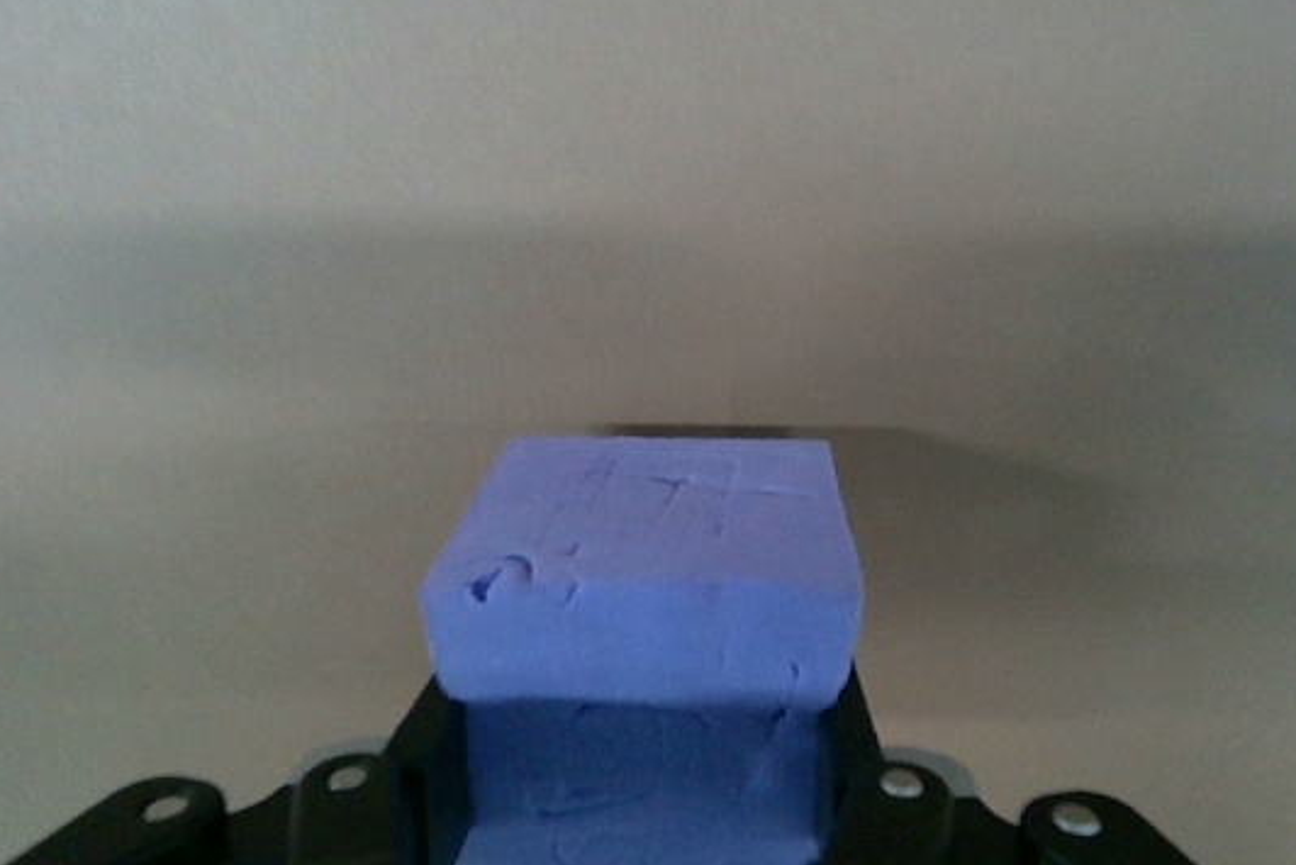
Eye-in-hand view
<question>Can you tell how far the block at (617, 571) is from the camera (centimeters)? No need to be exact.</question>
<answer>13 cm.</answer>
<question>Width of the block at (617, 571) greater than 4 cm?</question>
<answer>Yes.</answer>
